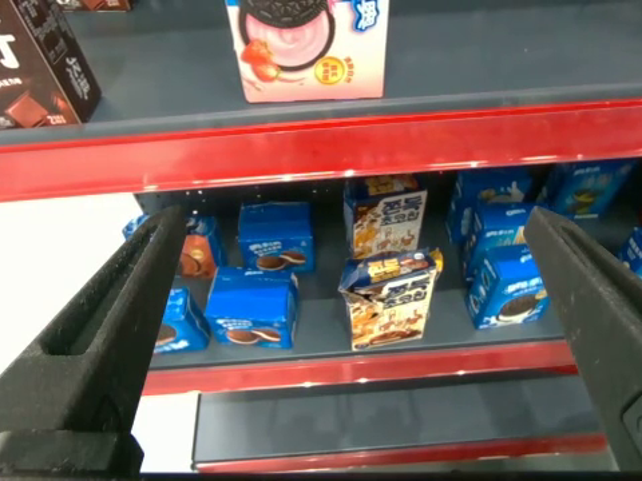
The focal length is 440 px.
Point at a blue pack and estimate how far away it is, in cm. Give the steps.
Pixel: (250, 311)
Opposite edges: (248, 344), (254, 270)
Apparent span = sqrt((254 - 248)^2 + (344 - 270)^2) = 74 px
Physical span: about 10.2 cm
Distance = focal length * physical span / apparent span = 440 * 10.2 / 74 = 60.6 cm
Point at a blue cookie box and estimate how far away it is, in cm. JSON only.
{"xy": [182, 314], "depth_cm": 55.5}
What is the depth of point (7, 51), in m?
0.248
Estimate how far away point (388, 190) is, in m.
0.583
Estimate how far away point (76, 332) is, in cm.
8.5
